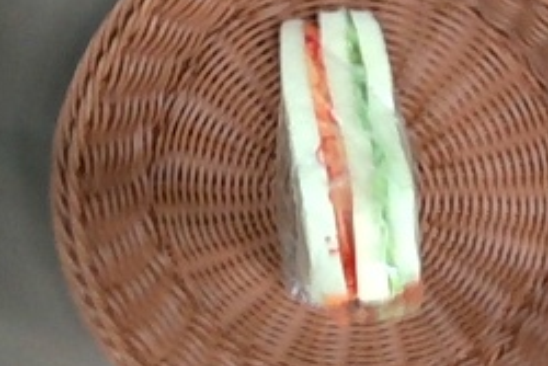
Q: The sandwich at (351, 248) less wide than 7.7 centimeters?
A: yes
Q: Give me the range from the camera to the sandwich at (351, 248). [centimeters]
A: 34 centimeters
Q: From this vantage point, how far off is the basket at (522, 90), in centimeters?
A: 42 centimeters
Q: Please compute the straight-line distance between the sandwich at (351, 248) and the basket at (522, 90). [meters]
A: 0.13 meters
